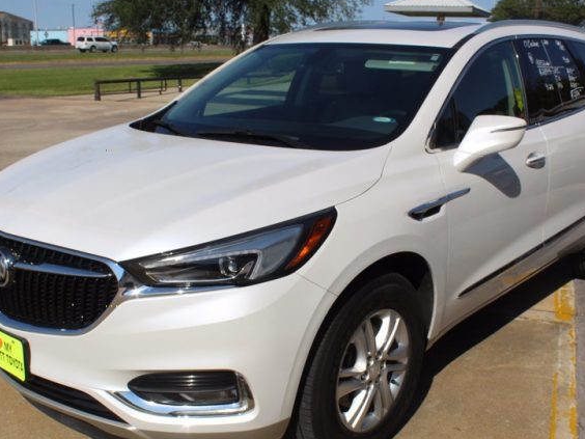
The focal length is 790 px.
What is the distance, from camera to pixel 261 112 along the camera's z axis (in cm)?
416

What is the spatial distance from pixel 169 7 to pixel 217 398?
30.4 metres

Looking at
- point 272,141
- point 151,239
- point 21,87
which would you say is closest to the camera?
point 151,239

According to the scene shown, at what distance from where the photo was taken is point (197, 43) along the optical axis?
109 feet

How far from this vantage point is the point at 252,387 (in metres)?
2.77

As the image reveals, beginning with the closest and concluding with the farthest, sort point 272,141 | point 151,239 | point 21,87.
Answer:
point 151,239 < point 272,141 < point 21,87

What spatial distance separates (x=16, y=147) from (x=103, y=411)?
10675 mm

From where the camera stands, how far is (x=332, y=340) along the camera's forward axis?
9.77ft

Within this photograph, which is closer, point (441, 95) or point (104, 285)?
point (104, 285)

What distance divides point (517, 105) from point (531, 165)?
0.36 meters

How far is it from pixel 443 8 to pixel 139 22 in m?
21.7

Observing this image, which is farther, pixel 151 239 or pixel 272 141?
pixel 272 141

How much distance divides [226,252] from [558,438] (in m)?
1.89

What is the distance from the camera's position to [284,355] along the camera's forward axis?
2796 millimetres

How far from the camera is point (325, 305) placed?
2.90 meters

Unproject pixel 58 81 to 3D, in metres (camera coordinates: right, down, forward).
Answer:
(-9.21, -5.42, 31.55)

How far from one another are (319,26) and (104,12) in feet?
101

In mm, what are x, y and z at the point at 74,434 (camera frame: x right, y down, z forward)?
(-1018, 1002, 3662)

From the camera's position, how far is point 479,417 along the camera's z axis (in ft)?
12.4

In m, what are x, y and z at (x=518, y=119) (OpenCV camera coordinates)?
(1.05, -0.46, 3.68)

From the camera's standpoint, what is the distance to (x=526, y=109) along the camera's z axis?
4.41m

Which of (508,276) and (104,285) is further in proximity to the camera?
(508,276)

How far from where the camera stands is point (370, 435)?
3.35 metres
